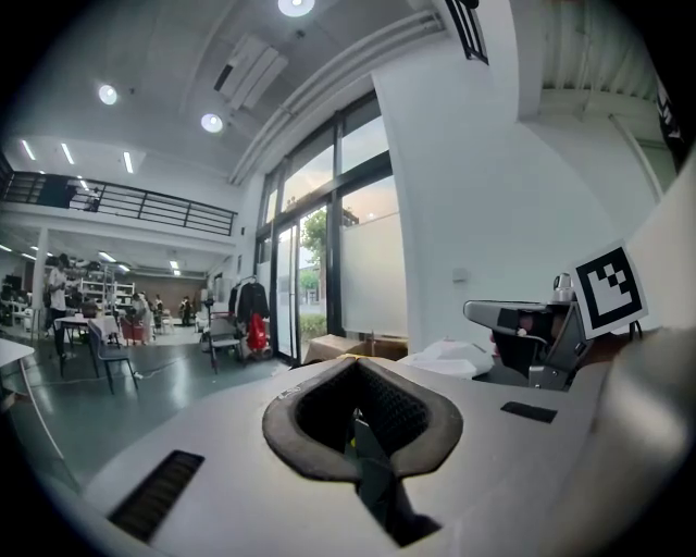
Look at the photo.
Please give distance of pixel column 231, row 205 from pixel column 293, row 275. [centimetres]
around 362.0 cm
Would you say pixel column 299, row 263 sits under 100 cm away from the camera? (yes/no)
no
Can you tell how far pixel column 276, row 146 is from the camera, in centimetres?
around 298.1 cm
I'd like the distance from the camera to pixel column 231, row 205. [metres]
around 3.926 m
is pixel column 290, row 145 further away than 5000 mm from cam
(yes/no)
no
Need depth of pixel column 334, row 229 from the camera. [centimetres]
around 199.8 cm
